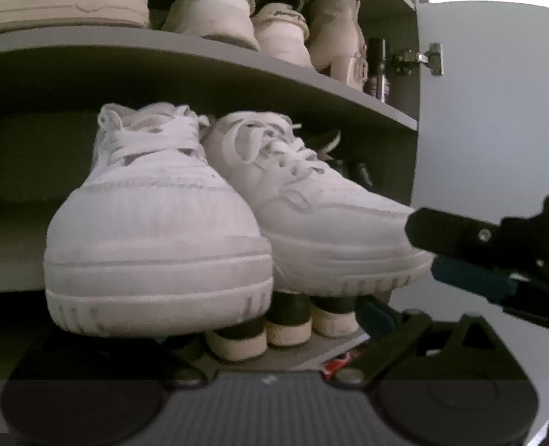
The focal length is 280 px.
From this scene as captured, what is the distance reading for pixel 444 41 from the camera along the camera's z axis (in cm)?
29.9

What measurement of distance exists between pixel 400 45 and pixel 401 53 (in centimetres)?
2.2

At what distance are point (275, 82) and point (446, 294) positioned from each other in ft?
1.234

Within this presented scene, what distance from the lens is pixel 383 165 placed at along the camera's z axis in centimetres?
42.0

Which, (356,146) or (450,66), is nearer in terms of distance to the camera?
(450,66)

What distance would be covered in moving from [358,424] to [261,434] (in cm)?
1.9

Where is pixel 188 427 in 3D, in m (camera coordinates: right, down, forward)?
(-0.017, 0.040, 0.041)

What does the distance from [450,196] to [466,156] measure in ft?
0.215

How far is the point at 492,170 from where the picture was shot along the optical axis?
291 mm

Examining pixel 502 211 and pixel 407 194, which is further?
pixel 407 194

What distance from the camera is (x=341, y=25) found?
0.306m

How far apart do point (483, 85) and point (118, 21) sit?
43.6 cm

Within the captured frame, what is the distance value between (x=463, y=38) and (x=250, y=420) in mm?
487

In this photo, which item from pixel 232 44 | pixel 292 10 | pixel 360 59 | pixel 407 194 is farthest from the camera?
pixel 407 194

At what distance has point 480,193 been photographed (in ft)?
1.015

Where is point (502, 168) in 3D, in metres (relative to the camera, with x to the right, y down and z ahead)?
(0.313, -0.079, 0.278)

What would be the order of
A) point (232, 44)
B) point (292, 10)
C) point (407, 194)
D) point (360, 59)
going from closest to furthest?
point (232, 44) → point (292, 10) → point (360, 59) → point (407, 194)

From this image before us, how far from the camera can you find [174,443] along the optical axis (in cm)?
3.6

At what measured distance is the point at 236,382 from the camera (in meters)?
0.057

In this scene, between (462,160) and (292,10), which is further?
(462,160)

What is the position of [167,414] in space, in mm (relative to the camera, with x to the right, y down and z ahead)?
(-22, 39, 44)

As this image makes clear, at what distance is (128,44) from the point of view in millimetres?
152

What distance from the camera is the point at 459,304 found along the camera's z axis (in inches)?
13.33
